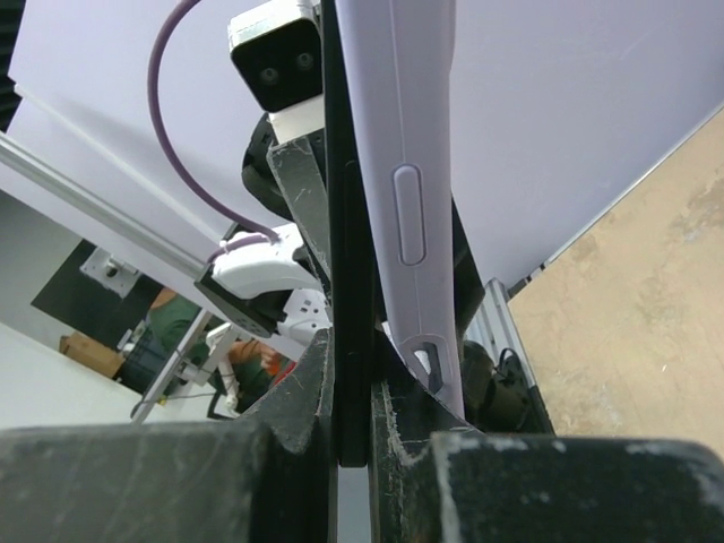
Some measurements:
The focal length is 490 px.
- How far apart, point to point, are the surface at <695, 281> and the surface at <381, 198>?
- 0.580 m
- Need depth of the surface at <203, 106> from the camera.
- 0.818 m
- What's the depth of the surface at <673, 218> in this frame?
- 0.609 m
- Check which of the surface at <695, 281> and the surface at <536, 217> is farther from the camera.
- The surface at <536, 217>
